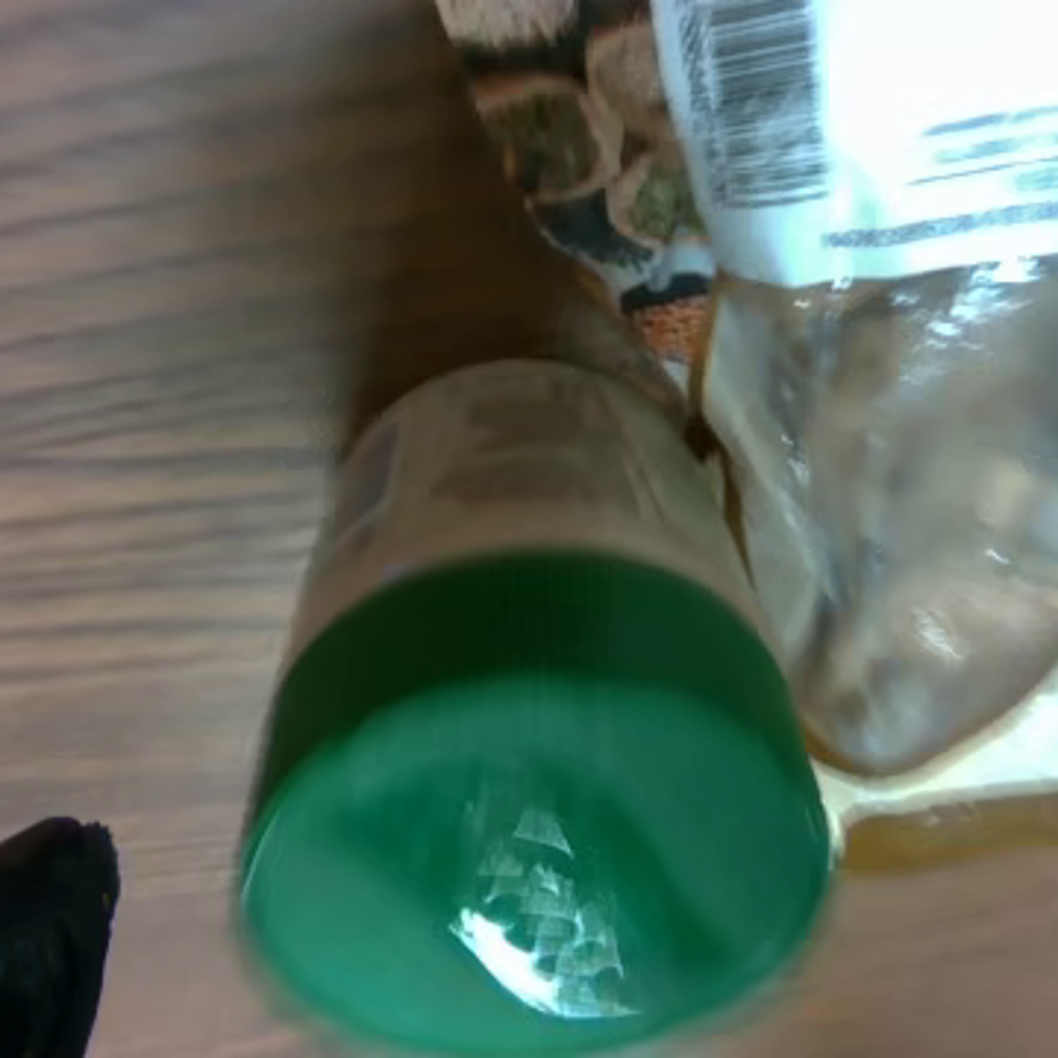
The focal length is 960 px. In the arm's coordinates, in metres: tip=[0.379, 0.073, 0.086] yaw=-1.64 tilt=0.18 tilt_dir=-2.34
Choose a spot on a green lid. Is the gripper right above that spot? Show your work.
Green lid: at (536, 850)
Going straight down, the gripper lands at: (604, 858)
Offset right in the image ≈ -0.007 m
Offset up in the image ≈ 0.002 m
Image right, in the arm's axes = (cos(yaw), sin(yaw)) = (cos(-1.64), sin(-1.64)) = (-0.069, -0.998)
Image up, in the arm's axes = (-sin(yaw), cos(yaw)) = (0.998, -0.069)
Move = offset right × image right + offset up × image up = -0.007 × (-0.069, -0.998) + 0.002 × (0.998, -0.069) = (0.002, 0.007) m
New position = tip + move = (0.379, 0.073) + (0.002, 0.007) = (0.381, 0.080) m
Length of the move = √(0.002² + 0.007²) = 0.007 m
Lined up (within 0.02 m)? 0.007 < 0.02, so yes
